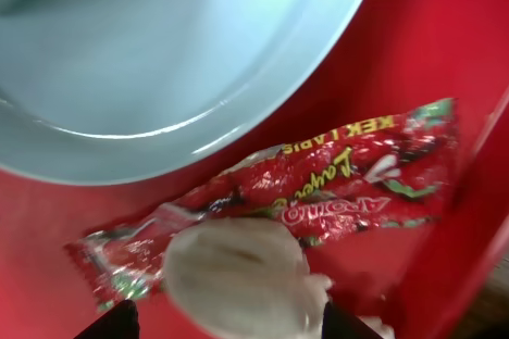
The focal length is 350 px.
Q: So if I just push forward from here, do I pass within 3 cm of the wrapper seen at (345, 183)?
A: no
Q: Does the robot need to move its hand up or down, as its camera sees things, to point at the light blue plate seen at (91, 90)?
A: up
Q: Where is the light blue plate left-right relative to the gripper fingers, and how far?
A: left by 5.1 cm
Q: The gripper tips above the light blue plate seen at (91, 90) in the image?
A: no
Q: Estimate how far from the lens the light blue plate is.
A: 12.9 cm
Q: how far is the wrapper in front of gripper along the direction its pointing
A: 3.7 cm
